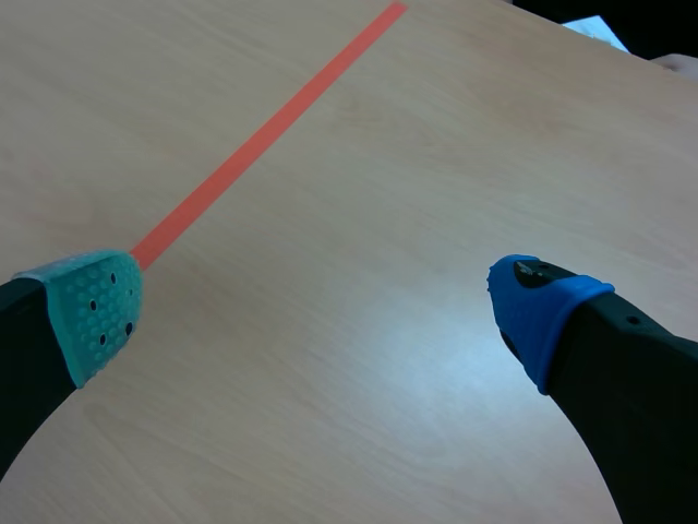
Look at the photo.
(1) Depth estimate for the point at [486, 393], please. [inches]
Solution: approximately 12.0 in
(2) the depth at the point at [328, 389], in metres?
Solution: approximately 0.292 m
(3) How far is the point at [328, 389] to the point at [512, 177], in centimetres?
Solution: approximately 26.2 cm
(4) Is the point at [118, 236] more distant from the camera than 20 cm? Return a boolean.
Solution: true
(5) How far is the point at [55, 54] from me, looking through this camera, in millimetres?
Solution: approximately 407 mm
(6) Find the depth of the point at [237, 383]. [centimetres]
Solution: approximately 28.5 cm
